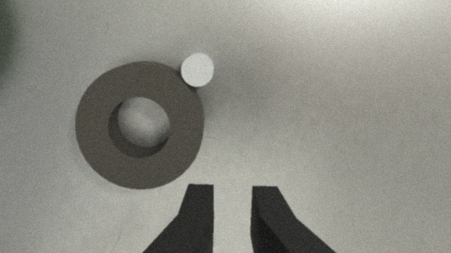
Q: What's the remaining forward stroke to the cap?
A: 0.055 m
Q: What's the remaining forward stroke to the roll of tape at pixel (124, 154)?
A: 0.054 m
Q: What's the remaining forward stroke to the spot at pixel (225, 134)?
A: 0.072 m
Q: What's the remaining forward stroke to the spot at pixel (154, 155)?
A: 0.053 m
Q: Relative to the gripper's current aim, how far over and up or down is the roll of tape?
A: 0.052 m to the left; 0.001 m up
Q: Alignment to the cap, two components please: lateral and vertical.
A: 0.015 m to the left; 0.045 m up
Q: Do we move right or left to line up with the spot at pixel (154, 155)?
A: Left
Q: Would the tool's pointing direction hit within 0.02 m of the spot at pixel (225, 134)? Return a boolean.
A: True
